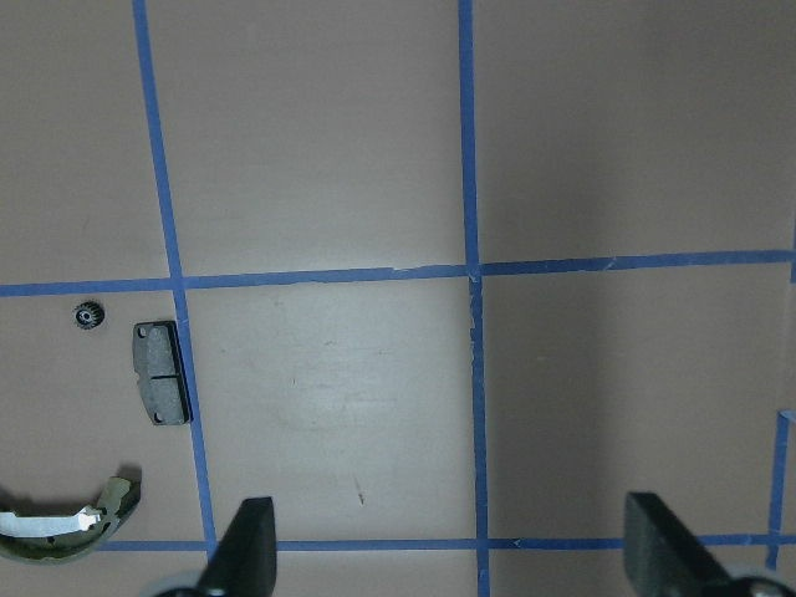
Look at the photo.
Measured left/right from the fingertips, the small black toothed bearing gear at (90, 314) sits 0.271 m left.
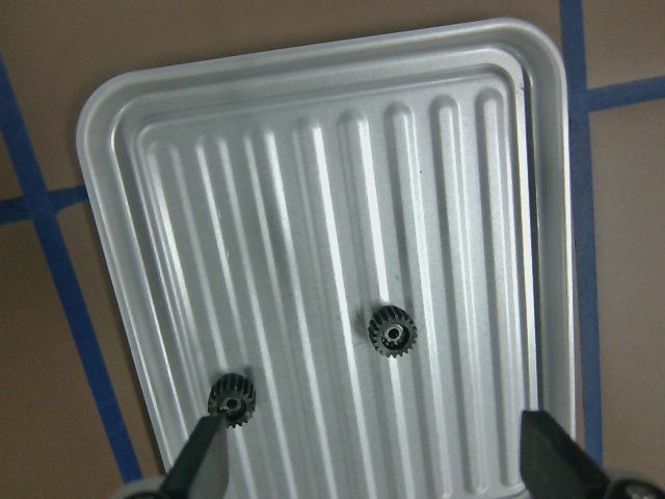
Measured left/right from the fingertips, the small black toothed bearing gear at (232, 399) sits 0.060 m left.
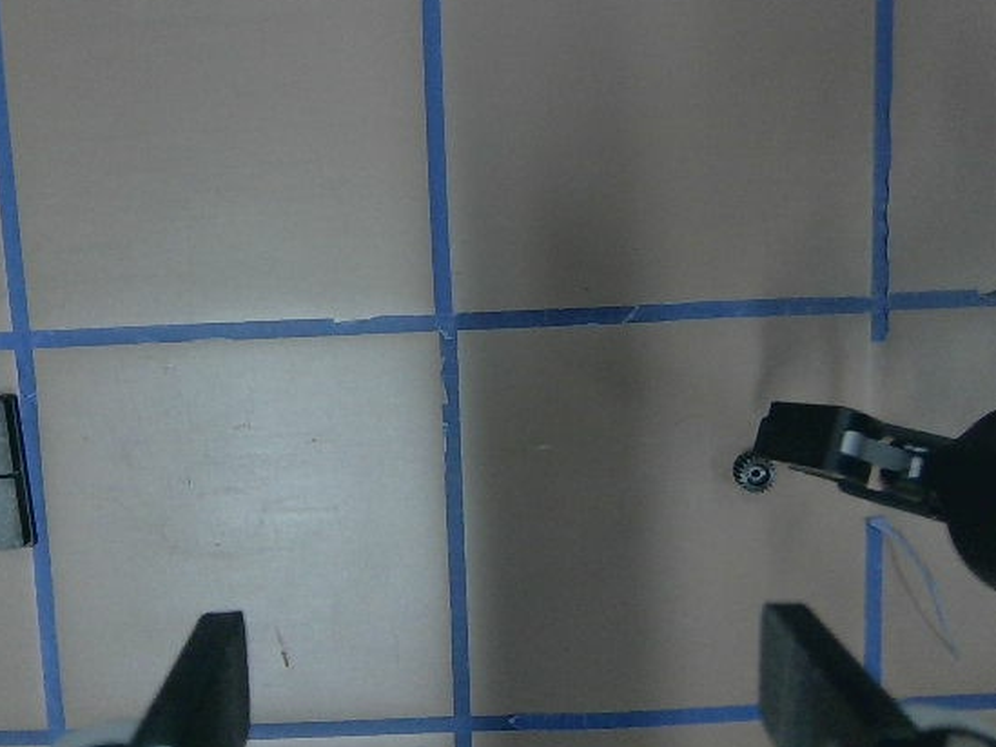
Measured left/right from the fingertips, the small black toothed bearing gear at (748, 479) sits 0.164 m right.
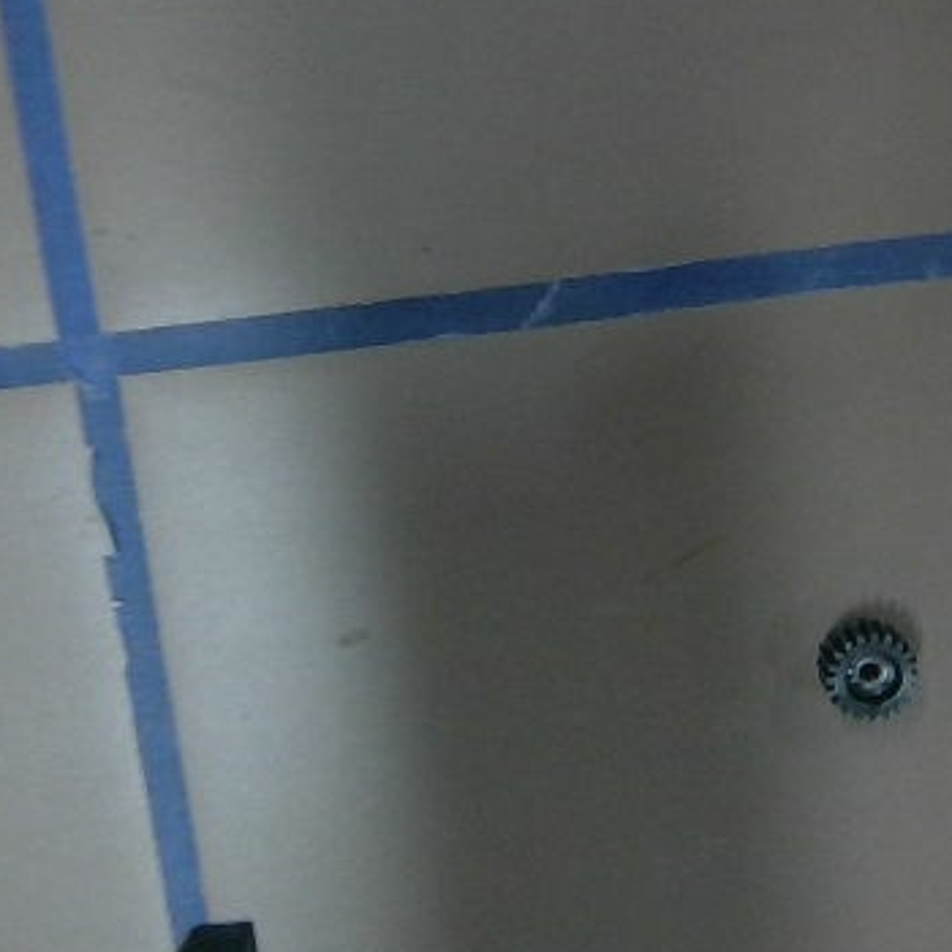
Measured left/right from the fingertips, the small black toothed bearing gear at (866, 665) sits 0.065 m right.
